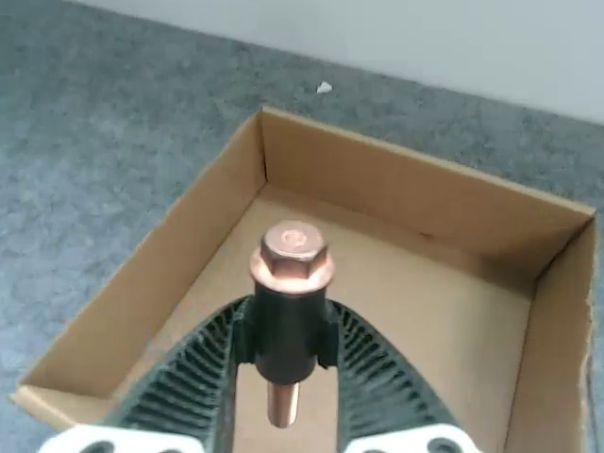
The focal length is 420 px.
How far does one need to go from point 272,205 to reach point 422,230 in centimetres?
7.9

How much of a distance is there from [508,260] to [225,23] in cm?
26.0

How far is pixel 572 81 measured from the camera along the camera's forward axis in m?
0.265

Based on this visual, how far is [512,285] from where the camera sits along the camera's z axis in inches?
7.93

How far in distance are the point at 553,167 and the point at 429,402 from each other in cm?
21.5

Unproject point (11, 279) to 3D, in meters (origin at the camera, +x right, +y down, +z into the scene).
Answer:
(-0.144, 0.025, 0.204)

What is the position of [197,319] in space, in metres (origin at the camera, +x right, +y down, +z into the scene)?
(-0.051, 0.041, 0.190)

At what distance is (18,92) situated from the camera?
287 millimetres

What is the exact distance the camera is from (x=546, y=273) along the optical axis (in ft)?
0.630

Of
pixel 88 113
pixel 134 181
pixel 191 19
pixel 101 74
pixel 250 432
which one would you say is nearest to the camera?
pixel 250 432

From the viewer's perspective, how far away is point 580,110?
0.276 metres

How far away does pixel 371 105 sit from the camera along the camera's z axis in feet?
0.927

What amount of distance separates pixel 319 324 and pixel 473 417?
0.330 ft

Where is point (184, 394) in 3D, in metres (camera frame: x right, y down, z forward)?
(-0.025, 0.033, 0.084)

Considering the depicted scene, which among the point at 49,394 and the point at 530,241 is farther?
the point at 530,241

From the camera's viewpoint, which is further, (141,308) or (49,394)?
(141,308)

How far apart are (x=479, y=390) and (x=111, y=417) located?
0.476 feet

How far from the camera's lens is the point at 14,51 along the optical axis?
316 millimetres

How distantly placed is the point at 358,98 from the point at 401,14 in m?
0.057

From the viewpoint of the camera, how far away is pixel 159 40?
1.066ft

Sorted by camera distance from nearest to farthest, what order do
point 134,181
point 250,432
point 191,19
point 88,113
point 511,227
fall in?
point 250,432, point 511,227, point 134,181, point 88,113, point 191,19

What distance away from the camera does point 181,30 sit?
333 millimetres

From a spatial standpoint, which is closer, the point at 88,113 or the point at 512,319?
the point at 512,319
